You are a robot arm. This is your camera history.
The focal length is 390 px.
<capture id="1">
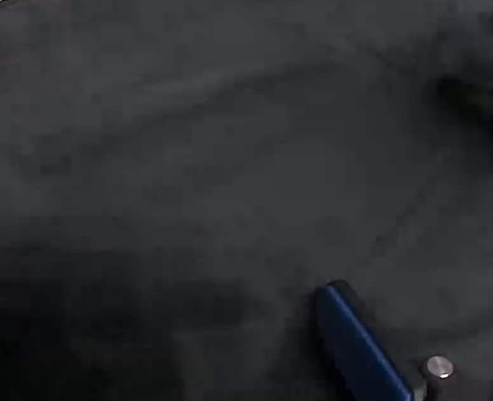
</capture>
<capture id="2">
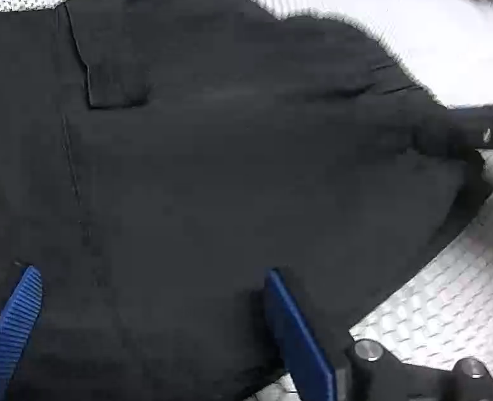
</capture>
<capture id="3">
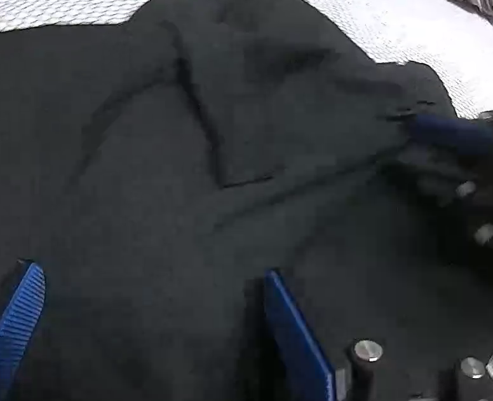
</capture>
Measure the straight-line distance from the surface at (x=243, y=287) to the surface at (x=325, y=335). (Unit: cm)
4 cm

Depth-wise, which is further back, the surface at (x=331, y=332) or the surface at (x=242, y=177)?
the surface at (x=242, y=177)

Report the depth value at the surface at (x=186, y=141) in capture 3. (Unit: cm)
15 cm

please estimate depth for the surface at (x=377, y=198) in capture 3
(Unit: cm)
17 cm

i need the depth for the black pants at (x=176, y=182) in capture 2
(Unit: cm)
15 cm

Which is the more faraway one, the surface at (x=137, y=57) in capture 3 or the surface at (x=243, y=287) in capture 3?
the surface at (x=137, y=57) in capture 3

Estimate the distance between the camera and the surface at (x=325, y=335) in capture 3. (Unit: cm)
9 cm

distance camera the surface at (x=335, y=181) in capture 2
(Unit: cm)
17 cm

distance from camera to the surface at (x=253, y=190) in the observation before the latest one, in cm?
16 cm

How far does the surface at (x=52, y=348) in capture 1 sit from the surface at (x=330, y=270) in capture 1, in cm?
9 cm

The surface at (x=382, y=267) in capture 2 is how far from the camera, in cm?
16 cm

